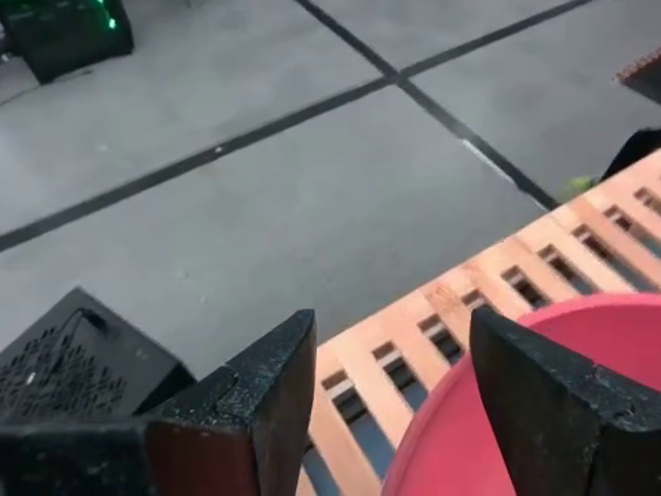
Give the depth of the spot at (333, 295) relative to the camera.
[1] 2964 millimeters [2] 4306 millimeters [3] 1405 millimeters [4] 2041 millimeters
[3]
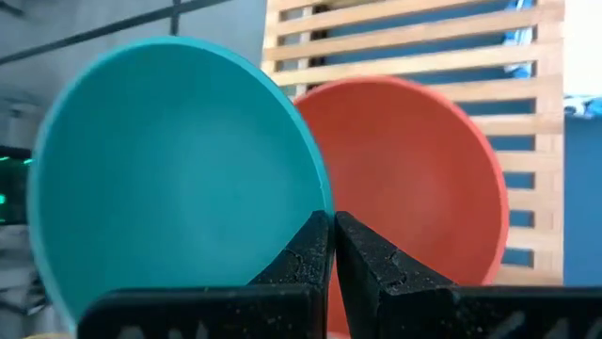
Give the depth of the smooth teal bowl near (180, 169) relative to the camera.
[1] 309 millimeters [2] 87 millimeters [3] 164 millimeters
[3]
